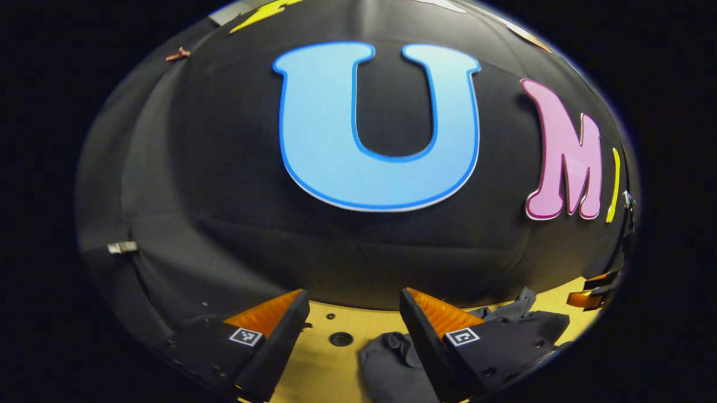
the spot at pixel (353, 131) z-depth: 26.3 cm
farther from camera (the spot at pixel (237, 282) vs the spot at pixel (393, 340)): the spot at pixel (237, 282)
front-most of the spot at pixel (458, 111), the spot at pixel (393, 338): the spot at pixel (458, 111)
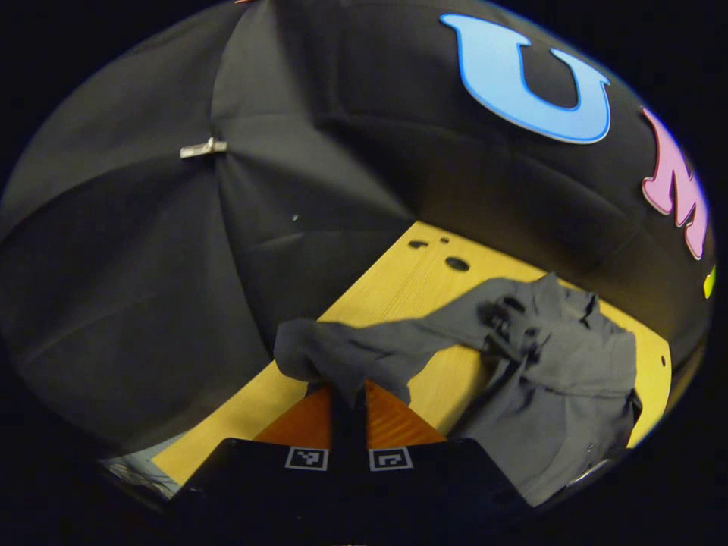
the table near (396, 288) z-depth: 41.3 cm
farther from camera (the spot at pixel (382, 117) vs the spot at pixel (443, 447)): the spot at pixel (382, 117)
front-most of the spot at pixel (224, 164), the spot at pixel (202, 282): the spot at pixel (224, 164)
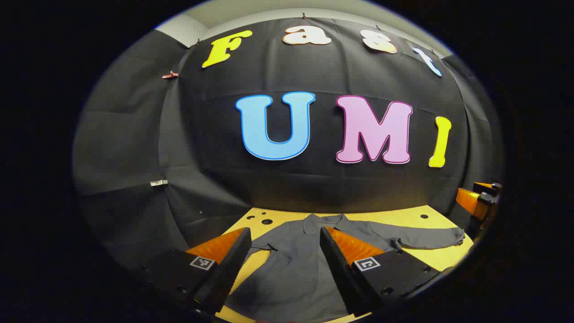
the spot at pixel (273, 63) z-depth: 48.2 cm
farther from camera (the spot at pixel (303, 130) vs the dark grey long-sleeved shirt near (291, 266)): the spot at pixel (303, 130)
front-most of the spot at pixel (376, 102), the spot at pixel (258, 215): the spot at pixel (376, 102)
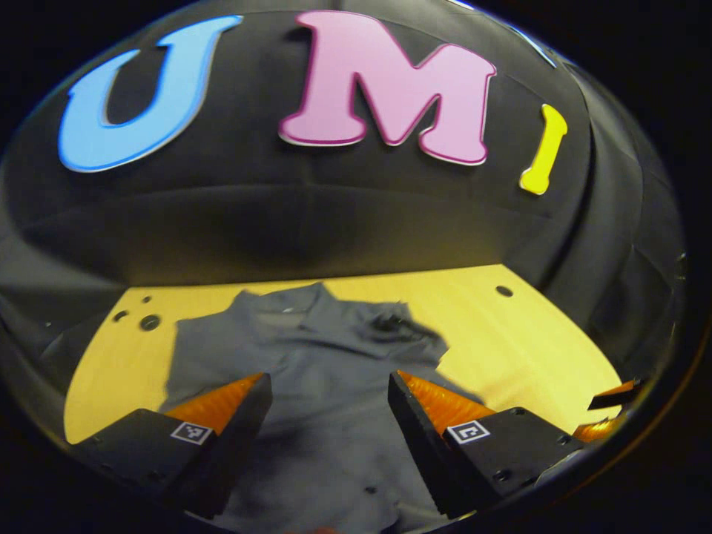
the grey button shirt near (315, 348) z-depth: 33.3 cm
farther from camera (the spot at pixel (191, 428) vs the wooden table near (523, 341)): the wooden table near (523, 341)
front-most of the spot at pixel (328, 262), the spot at pixel (372, 121): the spot at pixel (372, 121)
